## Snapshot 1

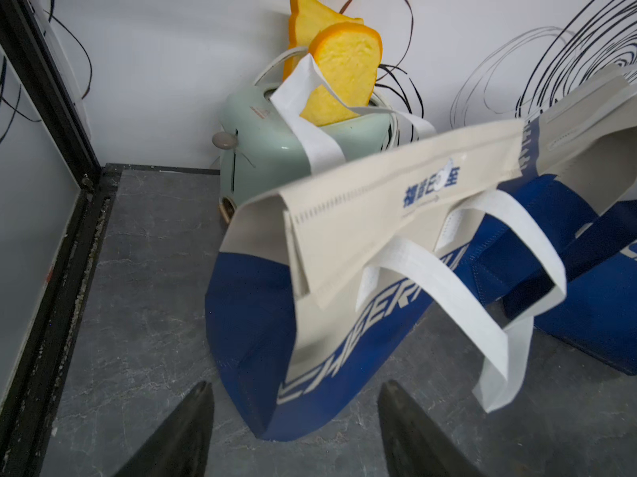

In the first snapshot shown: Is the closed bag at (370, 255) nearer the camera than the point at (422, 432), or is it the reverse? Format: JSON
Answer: {"answer": "point at (422, 432)"}
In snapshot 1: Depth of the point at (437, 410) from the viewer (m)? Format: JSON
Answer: {"answer_m": 0.330}
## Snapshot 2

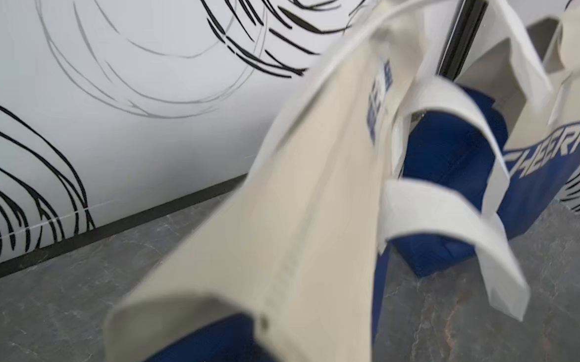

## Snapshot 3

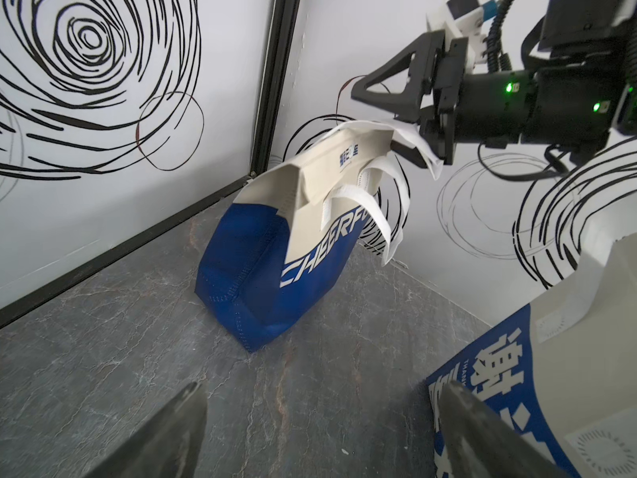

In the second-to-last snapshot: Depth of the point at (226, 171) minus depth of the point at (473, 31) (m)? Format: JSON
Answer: {"answer_m": -0.090}
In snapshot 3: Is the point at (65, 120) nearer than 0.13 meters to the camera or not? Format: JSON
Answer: {"answer": false}
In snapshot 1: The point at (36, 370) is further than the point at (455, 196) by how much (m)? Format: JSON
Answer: {"answer_m": 0.098}
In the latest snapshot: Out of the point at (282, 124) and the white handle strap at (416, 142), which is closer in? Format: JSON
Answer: {"answer": "white handle strap at (416, 142)"}
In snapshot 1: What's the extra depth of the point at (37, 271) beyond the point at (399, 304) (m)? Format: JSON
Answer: {"answer_m": 0.098}
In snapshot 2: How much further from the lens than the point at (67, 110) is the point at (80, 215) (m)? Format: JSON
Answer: {"answer_m": 0.054}
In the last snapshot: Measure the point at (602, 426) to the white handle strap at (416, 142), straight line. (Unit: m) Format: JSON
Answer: {"answer_m": 0.235}
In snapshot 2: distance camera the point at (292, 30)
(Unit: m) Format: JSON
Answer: {"answer_m": 0.435}
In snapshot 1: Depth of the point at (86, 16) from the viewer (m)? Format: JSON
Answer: {"answer_m": 0.287}
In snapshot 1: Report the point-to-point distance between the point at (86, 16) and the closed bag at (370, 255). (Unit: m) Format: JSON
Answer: {"answer_m": 0.419}
